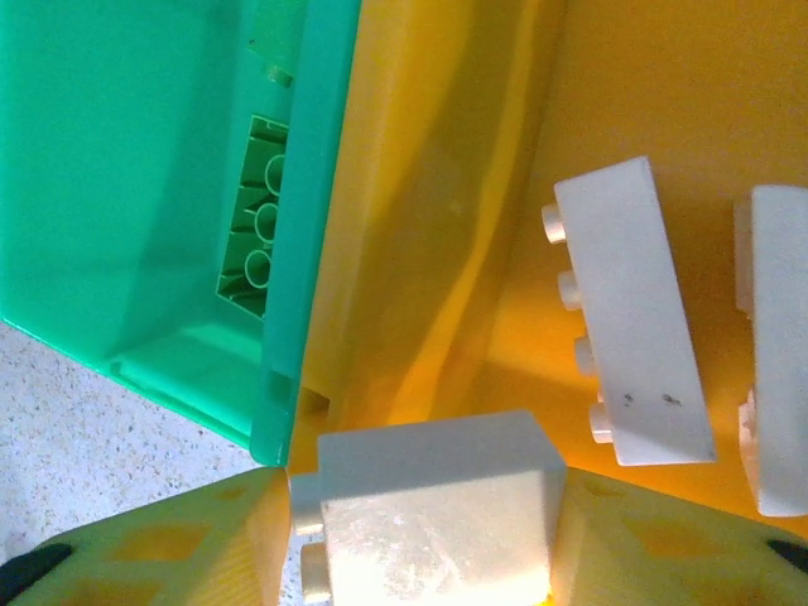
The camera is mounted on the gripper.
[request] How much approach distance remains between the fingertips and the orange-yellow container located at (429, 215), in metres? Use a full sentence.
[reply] To be level with the orange-yellow container located at (429, 215), the gripper must still advance 0.026 m.
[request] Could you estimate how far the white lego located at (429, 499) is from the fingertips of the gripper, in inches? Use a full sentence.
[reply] The gap from the gripper tips to the white lego located at (429, 499) is around 0.5 in.
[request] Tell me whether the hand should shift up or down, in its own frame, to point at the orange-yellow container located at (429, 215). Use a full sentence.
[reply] To aim directly at the orange-yellow container located at (429, 215), the end effector must shift, in its own frame, up.
